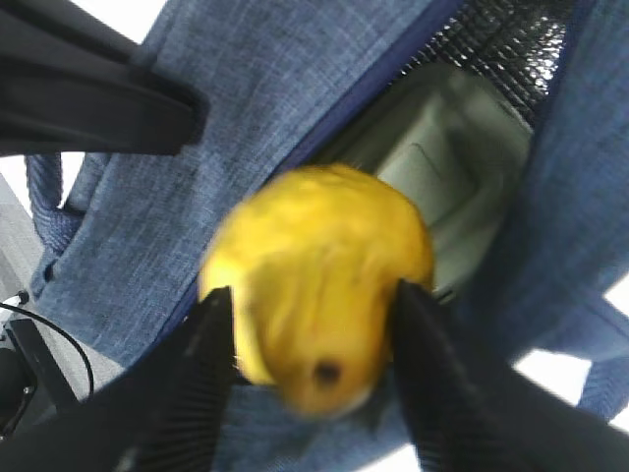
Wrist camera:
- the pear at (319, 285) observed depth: 10.8 centimeters.
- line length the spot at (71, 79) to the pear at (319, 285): 8.5 centimeters.
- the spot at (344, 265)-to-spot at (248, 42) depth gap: 3.0 centimeters.
